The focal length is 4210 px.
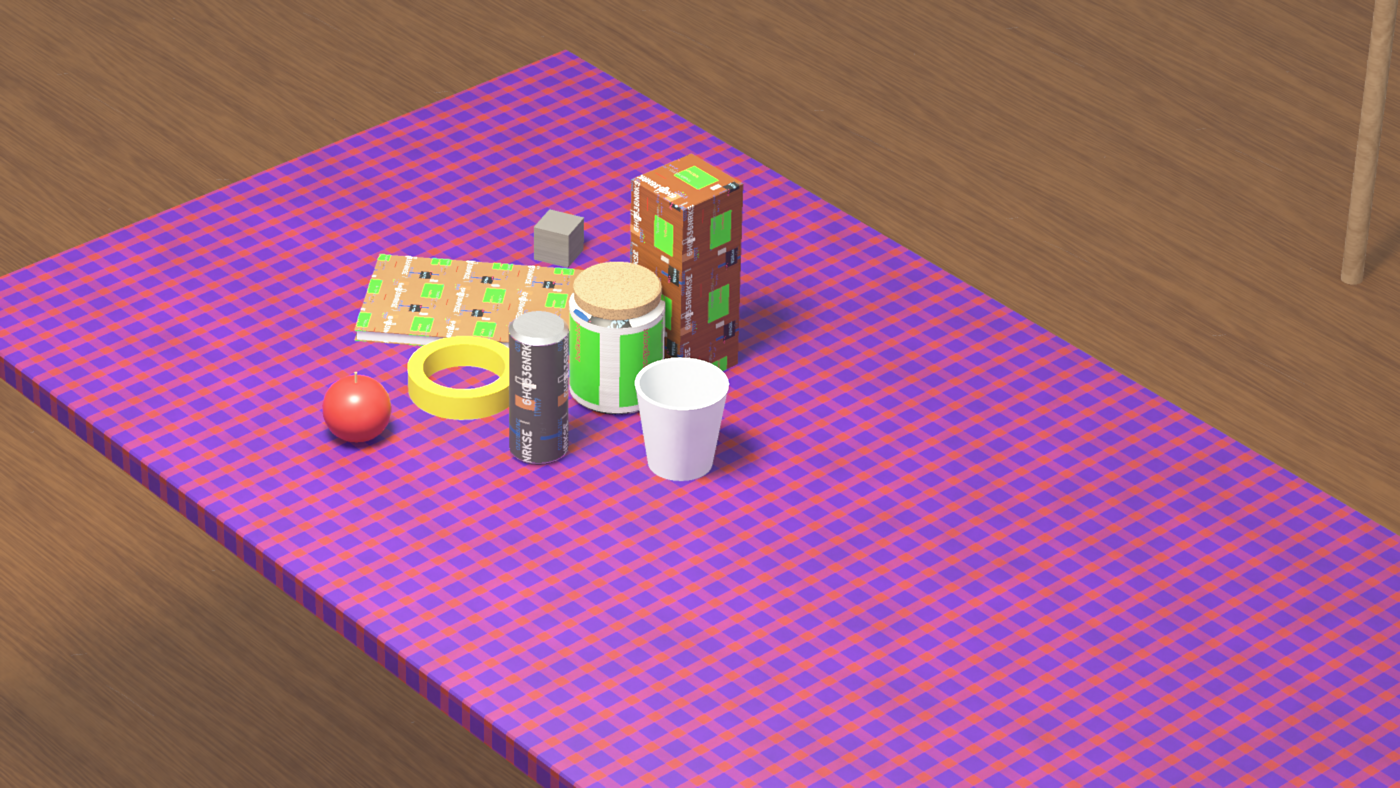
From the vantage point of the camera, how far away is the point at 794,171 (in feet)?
18.43

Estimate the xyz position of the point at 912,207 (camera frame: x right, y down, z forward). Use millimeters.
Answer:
(280, -245, 5545)

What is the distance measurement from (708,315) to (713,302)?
0.043ft

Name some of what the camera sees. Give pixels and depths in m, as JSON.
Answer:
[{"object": "box", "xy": [692, 255], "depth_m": 3.790}]

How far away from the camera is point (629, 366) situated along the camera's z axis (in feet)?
12.45

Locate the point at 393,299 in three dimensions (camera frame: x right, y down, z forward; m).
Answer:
(-0.288, -0.089, 3.962)

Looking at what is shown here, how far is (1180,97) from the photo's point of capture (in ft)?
19.04

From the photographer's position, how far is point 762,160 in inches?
221.98

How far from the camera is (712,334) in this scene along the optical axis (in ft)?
12.66

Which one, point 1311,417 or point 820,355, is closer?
point 820,355

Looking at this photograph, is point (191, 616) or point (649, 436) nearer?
point (649, 436)

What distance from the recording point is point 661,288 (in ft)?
12.54

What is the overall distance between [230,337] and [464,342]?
8.84 inches

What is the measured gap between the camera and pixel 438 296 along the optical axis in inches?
156.22

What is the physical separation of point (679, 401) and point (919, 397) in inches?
9.40

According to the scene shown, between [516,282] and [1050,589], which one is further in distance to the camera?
[516,282]

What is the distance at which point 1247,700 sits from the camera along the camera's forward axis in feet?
11.47

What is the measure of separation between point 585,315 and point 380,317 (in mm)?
249
